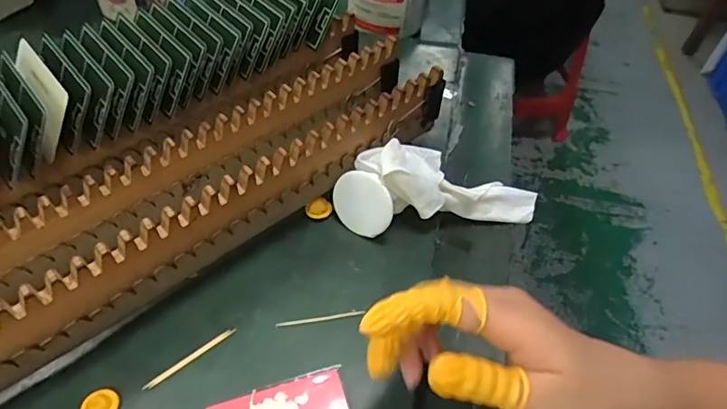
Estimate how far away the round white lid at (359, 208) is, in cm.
39.2
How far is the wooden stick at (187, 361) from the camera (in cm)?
33.2
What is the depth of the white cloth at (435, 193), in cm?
41.9
